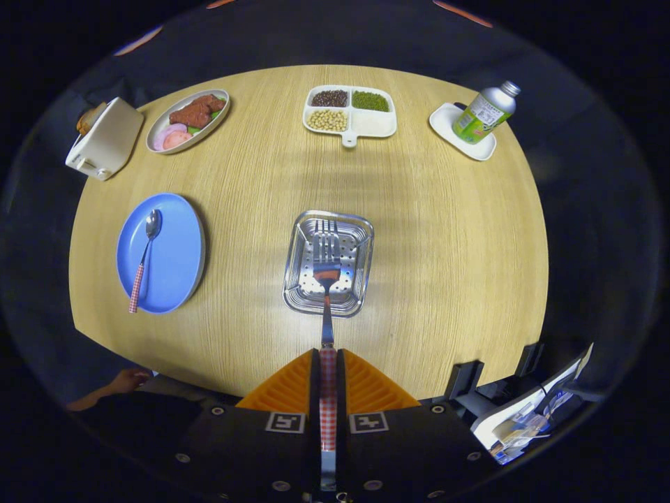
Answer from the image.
Input: What's the distance to point (408, 259) from the camera position? Round it.
Output: Measured from the camera, point (408, 259) is 30 centimetres away.
Input: closer to camera: point (239, 115) or the spoon at pixel (144, 259)?
Output: In the depth comparison of point (239, 115) and the spoon at pixel (144, 259), the closer one is the spoon at pixel (144, 259).
Input: Using depth, how far is the blue plate at pixel (176, 259) from point (232, 394)? Round it.
Output: The Euclidean distance from the blue plate at pixel (176, 259) to point (232, 394) measures 26 centimetres.
Input: Give the depth of point (477, 265) relative to the camera. Round it.
Output: In this image, the depth of point (477, 265) is roughly 30 centimetres.
Input: depth from camera for point (246, 307)
Round it.
Output: Relative to the camera, point (246, 307) sits at a depth of 29 centimetres.
